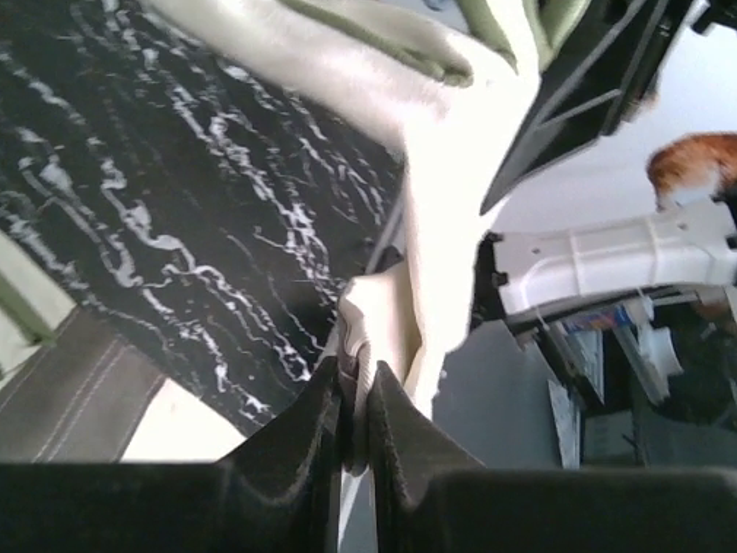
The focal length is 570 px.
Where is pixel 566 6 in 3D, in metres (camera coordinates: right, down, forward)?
(0.067, -0.091, 0.196)

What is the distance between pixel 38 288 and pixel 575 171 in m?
0.669

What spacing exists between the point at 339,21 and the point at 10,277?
0.888 feet

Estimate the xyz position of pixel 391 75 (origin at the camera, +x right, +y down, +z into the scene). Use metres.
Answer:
(0.006, -0.051, 0.147)

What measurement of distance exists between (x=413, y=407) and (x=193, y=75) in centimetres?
48.4

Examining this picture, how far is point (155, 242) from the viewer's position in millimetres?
420

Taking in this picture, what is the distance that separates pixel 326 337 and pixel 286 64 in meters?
0.413

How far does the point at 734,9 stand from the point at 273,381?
383 mm

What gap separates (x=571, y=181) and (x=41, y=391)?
69.0 centimetres

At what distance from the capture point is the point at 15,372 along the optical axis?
312mm

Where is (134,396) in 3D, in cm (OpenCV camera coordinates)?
(-15.2, 7.8, 36.6)

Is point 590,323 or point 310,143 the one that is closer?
point 310,143

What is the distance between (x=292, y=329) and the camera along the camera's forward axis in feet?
1.676

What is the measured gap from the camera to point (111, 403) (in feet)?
1.152

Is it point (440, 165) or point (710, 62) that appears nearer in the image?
point (440, 165)

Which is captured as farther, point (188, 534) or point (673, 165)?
point (673, 165)

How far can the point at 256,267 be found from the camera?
0.498 m

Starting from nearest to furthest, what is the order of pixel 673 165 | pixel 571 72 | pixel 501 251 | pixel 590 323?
pixel 571 72
pixel 501 251
pixel 673 165
pixel 590 323

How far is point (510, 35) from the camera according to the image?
7.14 inches

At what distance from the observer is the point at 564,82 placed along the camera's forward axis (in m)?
0.205

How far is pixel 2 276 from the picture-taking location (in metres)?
0.316

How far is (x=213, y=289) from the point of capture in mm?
451

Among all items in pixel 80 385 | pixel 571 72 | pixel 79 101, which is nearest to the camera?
pixel 571 72
